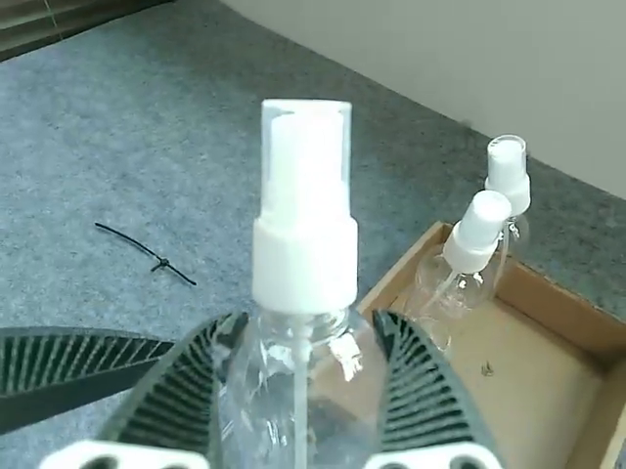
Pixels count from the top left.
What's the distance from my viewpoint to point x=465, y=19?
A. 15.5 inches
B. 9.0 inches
A.

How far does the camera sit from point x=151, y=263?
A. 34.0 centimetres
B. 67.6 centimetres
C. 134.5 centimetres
A.

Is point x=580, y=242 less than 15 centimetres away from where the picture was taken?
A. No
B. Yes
A.

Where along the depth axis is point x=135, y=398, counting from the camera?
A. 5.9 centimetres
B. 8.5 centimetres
B.

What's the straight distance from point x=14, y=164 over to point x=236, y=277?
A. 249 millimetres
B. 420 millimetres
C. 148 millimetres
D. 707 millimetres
A.

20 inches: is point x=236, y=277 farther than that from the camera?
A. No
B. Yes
A.

